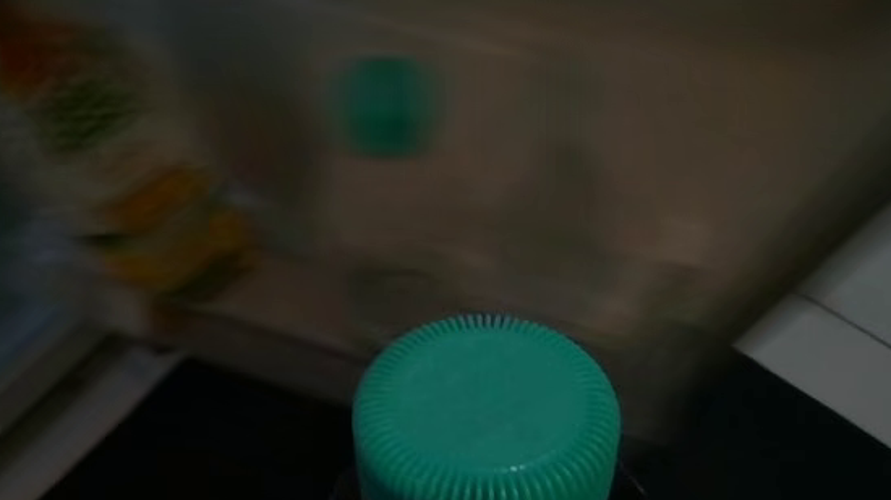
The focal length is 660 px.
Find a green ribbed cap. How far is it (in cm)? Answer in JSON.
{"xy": [486, 419], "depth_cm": 6.9}
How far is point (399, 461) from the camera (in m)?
0.067
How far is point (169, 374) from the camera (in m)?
0.568
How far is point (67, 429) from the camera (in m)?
0.552
